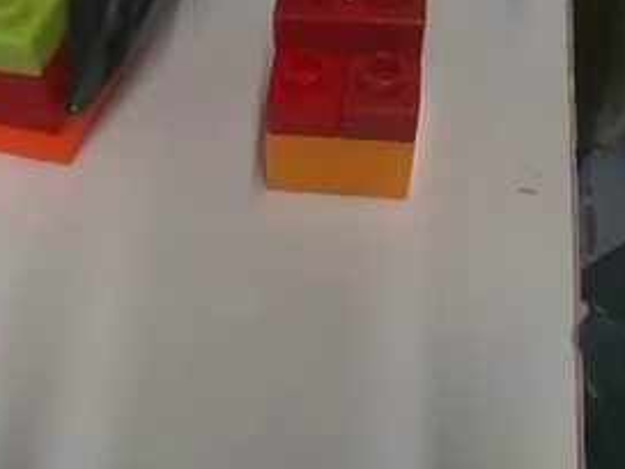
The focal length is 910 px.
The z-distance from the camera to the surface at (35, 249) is 19.8 centimetres.
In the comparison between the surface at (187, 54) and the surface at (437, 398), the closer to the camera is the surface at (437, 398).
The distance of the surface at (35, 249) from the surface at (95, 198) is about 1.9 centimetres.
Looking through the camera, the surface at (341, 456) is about 17.3 centimetres away.
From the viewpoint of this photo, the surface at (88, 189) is 20.9 centimetres away.
